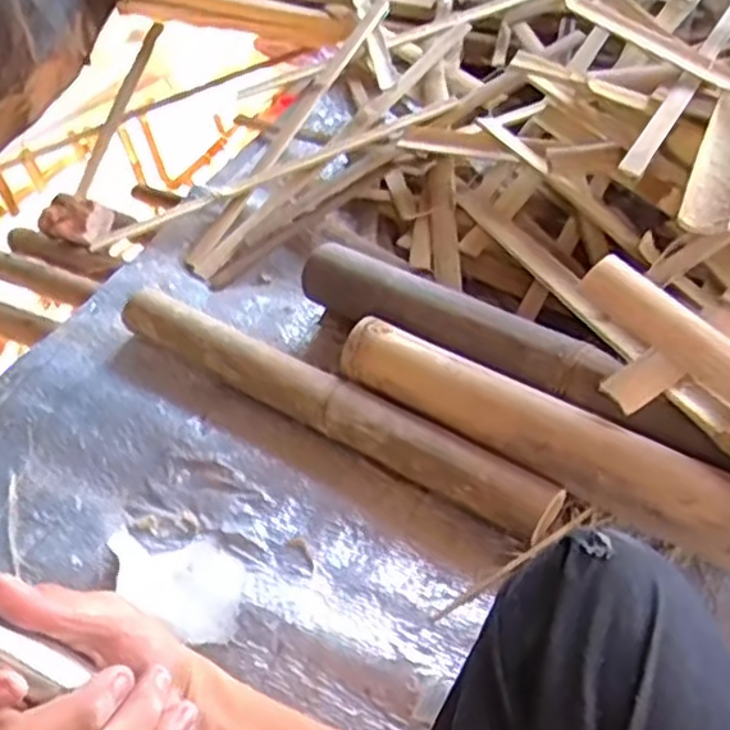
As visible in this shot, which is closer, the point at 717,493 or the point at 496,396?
the point at 717,493

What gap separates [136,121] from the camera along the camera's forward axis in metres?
1.81

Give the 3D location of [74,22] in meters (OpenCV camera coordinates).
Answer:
(-0.516, -0.610, 1.435)

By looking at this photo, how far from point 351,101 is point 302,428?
68.4cm

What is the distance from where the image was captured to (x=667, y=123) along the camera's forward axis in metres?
0.78

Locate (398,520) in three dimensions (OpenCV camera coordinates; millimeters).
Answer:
(31, 140, 752)

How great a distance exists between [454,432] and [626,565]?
26.5 cm

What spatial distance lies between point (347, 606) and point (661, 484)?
0.27m

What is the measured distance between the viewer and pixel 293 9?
137.6 cm

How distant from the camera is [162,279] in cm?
100.5

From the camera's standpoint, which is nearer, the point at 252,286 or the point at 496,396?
the point at 496,396

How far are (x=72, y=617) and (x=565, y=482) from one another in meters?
0.46

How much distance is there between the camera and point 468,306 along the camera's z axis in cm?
81.7

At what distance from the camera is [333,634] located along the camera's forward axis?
67.3 centimetres

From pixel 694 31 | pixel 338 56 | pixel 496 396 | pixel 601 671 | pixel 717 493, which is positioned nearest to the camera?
pixel 601 671

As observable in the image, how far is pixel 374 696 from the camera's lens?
640mm

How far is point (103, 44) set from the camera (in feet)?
5.62

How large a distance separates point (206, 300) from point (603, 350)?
1.523ft

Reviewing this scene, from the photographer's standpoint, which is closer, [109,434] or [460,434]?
[460,434]

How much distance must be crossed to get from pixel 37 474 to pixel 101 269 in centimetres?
34.0

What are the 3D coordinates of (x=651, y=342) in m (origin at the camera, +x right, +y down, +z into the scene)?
(0.239, -0.019, 0.694)

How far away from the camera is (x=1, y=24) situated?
118.0 cm

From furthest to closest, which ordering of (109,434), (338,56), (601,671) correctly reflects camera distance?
(338,56)
(109,434)
(601,671)
